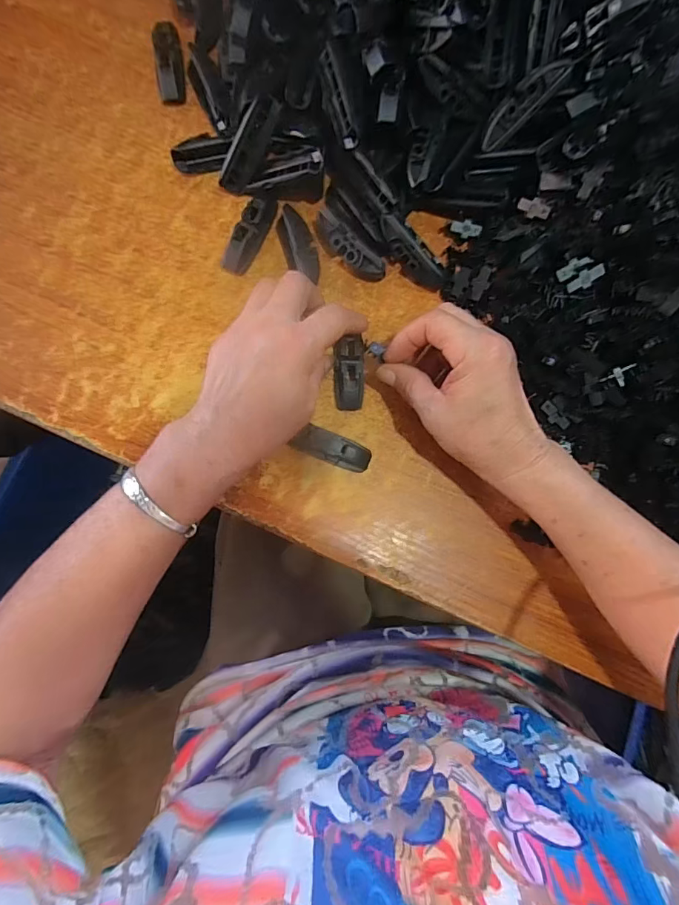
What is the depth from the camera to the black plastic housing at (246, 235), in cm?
35.1
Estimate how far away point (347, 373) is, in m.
0.334
